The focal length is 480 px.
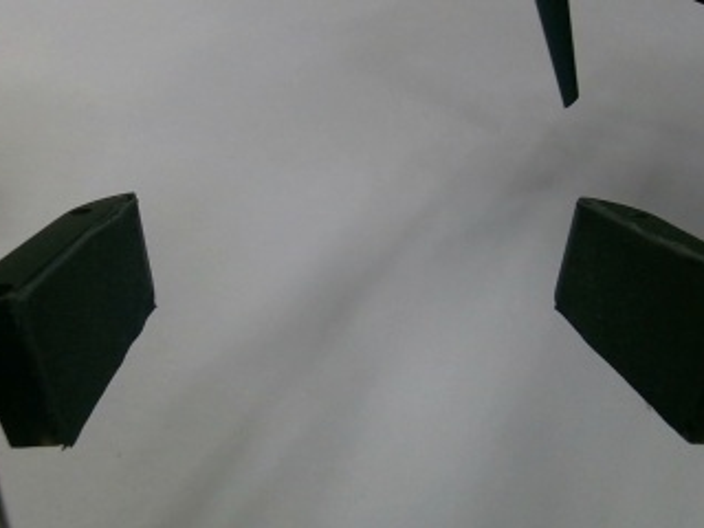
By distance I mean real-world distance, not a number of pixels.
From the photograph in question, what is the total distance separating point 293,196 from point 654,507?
0.181m

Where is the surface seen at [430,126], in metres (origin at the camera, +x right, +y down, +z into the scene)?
(0.042, -0.074, 0.261)

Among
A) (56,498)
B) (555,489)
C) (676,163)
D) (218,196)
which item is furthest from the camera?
(676,163)

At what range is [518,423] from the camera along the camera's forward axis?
0.178m

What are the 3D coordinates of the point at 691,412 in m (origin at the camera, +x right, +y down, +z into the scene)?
(0.045, 0.020, 0.066)

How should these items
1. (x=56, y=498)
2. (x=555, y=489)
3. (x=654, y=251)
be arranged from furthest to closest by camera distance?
(x=555, y=489) > (x=56, y=498) > (x=654, y=251)

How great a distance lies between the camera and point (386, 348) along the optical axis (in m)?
0.184

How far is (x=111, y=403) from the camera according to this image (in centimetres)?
15.4

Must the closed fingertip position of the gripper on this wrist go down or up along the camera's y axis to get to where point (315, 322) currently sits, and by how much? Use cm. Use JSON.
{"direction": "down", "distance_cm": 2.7}

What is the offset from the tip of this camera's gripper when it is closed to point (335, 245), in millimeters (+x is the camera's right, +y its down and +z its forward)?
(-7, -3, 99)

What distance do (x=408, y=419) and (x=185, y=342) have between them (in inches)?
3.32

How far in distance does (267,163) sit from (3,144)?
4.60 inches

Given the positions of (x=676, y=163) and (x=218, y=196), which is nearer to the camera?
(x=218, y=196)

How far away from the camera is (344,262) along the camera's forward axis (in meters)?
0.202

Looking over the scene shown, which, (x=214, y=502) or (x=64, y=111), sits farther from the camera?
(x=64, y=111)

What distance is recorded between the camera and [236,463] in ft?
0.497

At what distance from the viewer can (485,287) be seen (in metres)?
0.209

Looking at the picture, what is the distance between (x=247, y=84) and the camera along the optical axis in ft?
0.830

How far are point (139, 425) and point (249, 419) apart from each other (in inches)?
1.40

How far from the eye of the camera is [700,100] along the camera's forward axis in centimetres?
32.3

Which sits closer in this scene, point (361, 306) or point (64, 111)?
point (361, 306)

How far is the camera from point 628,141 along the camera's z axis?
0.285m

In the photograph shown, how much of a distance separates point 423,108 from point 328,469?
7.74 inches

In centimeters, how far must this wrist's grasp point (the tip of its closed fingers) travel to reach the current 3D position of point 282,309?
8.4

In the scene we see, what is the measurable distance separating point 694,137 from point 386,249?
0.735 ft

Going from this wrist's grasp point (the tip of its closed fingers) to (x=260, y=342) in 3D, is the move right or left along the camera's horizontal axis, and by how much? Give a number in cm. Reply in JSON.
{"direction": "left", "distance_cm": 3.3}

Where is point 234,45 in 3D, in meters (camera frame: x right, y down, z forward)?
(-0.068, -0.125, 0.270)
